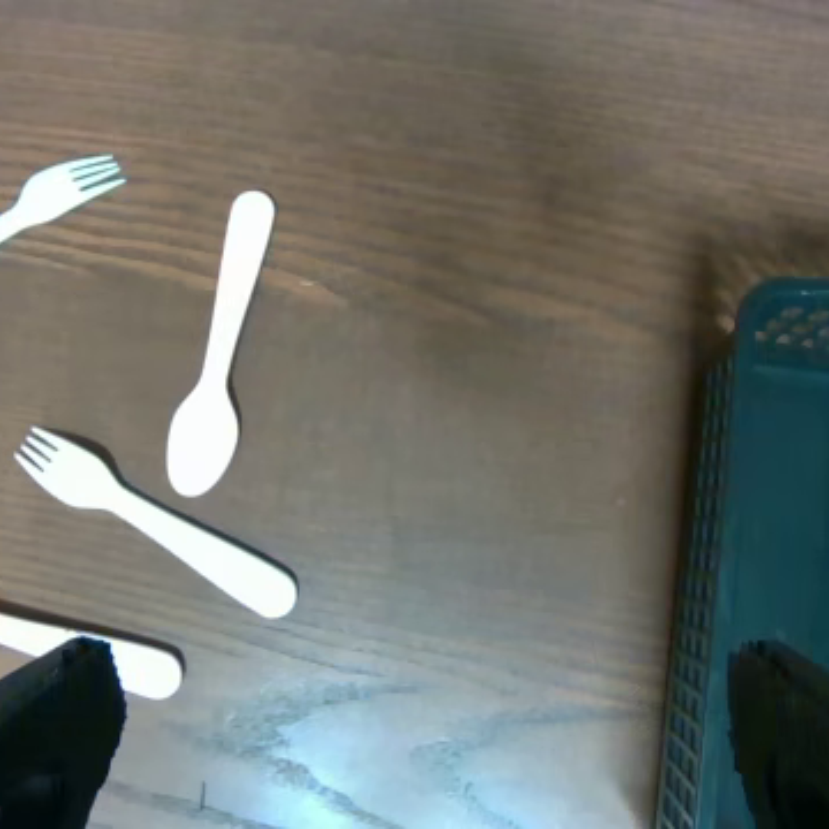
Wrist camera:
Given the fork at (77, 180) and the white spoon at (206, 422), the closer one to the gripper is the white spoon.
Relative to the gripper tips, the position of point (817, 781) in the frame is lower.
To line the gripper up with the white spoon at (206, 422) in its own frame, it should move 4.1 inches left and 3.8 inches down.
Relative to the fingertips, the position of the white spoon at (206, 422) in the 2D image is higher.
